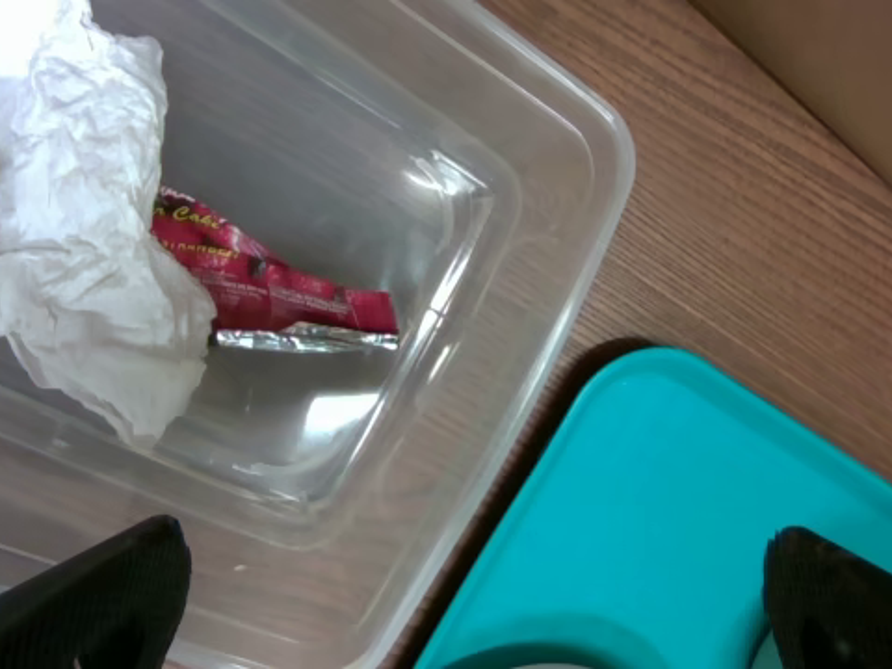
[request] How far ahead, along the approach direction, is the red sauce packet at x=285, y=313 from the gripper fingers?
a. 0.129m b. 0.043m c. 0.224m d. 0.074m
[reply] a
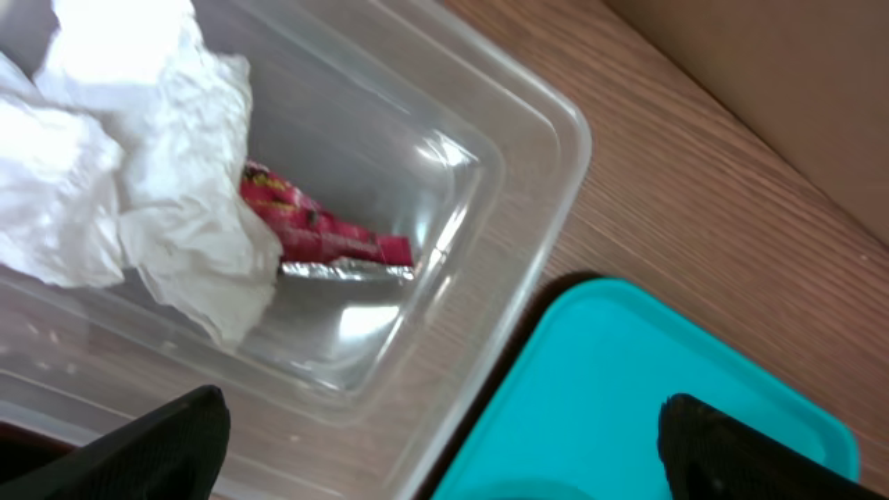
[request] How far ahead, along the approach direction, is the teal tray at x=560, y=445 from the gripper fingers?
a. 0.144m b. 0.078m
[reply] a
